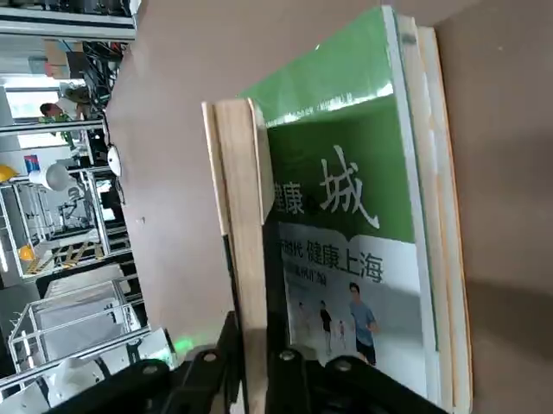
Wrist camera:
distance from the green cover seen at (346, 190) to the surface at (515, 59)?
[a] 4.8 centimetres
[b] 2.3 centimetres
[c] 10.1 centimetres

[c]

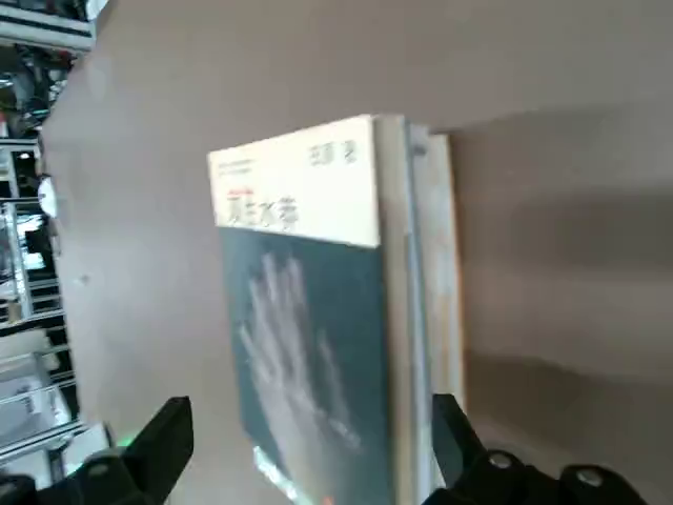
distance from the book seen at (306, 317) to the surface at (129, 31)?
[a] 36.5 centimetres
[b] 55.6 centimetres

[b]

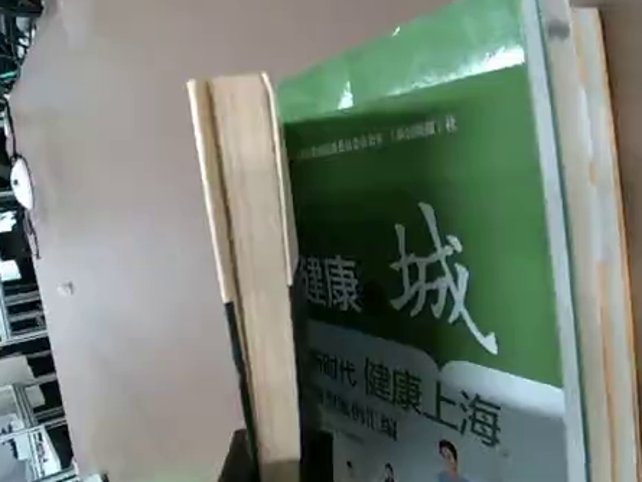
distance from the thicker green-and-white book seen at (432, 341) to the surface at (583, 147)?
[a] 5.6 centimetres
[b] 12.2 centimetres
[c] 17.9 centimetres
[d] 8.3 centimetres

[d]

